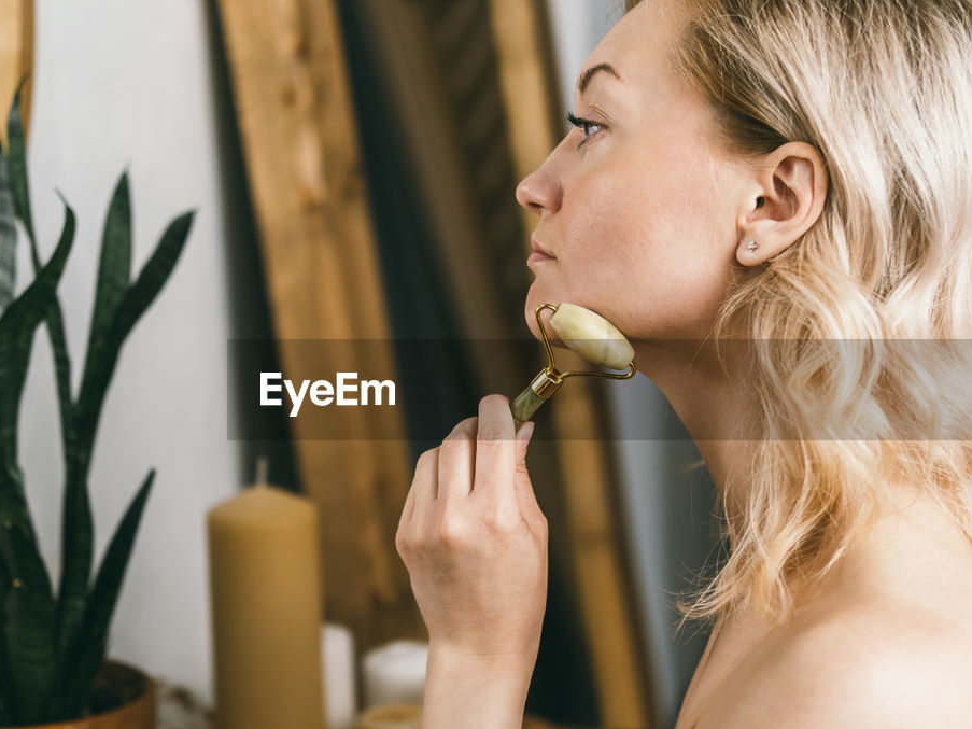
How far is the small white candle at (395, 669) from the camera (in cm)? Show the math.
Edges: (395, 640), (395, 703)
Actual span ≈ 6.3 cm
Span in pixels = 703 − 640 = 63 px
Focal length ≈ 990 px
Distance from the camera = focal length × actual span / span in pixels = 990 × 6.3 / 63 = 99.0 cm
